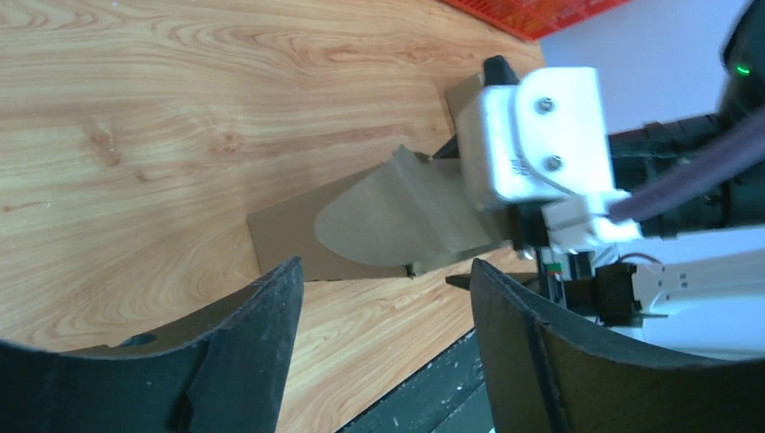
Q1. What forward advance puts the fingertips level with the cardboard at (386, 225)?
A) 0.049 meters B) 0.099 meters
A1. A)

